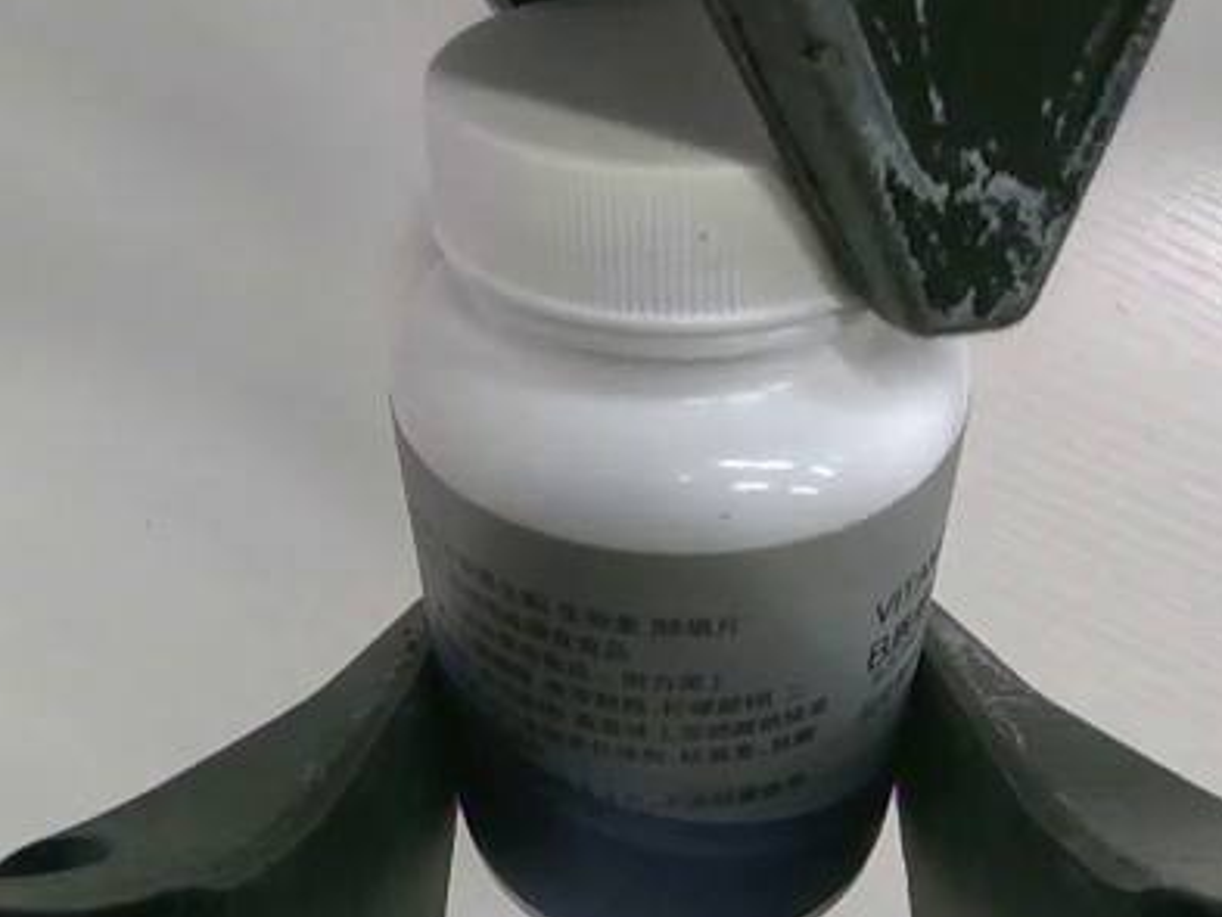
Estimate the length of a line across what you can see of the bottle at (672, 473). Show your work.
True size ≈ 4.6 cm
Edges: (399, 441), (946, 506)
Size in pixels = √((946 - 399)² + (506 - 441)²) = 551 px
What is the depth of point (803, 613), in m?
0.097
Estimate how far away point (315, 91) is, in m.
0.370
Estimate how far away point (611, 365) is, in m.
0.088
